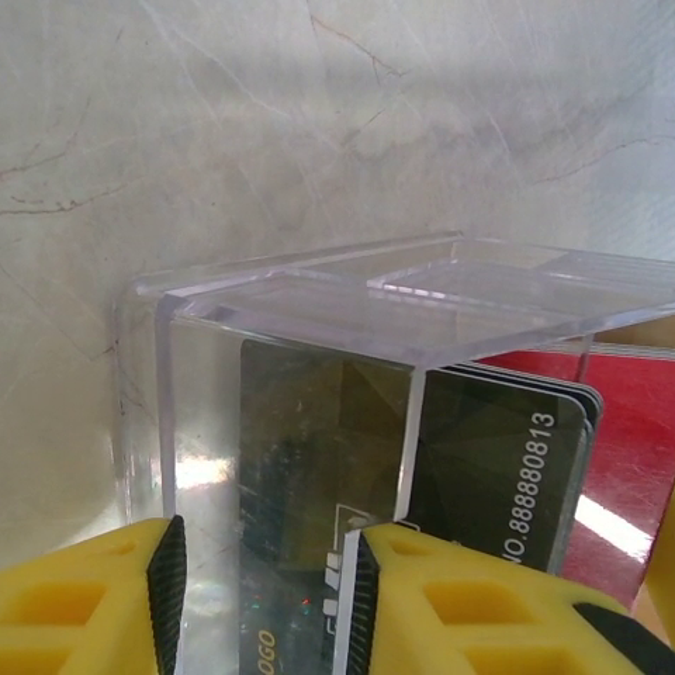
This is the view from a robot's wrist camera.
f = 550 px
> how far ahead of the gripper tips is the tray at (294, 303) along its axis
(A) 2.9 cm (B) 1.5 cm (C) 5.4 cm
A
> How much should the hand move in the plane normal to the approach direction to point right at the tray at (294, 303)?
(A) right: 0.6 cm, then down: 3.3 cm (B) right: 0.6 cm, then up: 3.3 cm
B
